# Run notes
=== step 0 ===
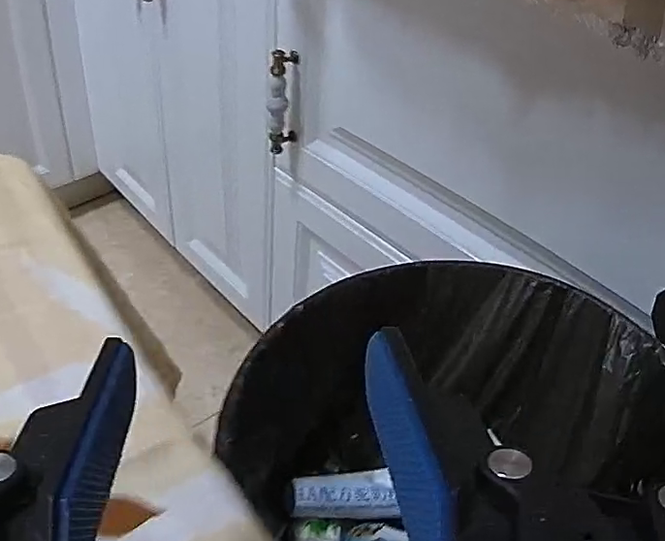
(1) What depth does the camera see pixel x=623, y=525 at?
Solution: 7.5cm or so.
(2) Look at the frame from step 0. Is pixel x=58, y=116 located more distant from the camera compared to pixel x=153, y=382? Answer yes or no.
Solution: yes
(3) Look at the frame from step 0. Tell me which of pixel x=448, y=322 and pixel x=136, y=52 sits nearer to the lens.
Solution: Pixel x=448, y=322 is closer to the camera.
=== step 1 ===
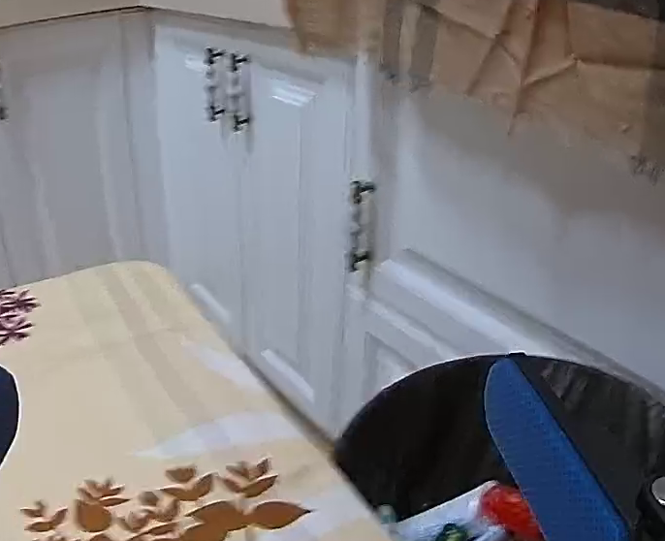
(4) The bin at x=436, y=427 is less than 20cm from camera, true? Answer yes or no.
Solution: no
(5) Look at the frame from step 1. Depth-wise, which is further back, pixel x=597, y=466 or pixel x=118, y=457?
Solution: It would be pixel x=118, y=457.
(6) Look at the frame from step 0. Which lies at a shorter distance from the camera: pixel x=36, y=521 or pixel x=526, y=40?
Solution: Going with pixel x=36, y=521.
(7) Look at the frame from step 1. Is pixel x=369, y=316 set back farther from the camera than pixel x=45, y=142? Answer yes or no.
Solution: no
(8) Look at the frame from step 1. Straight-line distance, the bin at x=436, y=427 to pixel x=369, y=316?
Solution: They're about 33.4cm apart.
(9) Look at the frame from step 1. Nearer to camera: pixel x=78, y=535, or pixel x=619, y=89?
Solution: Looks like pixel x=78, y=535.
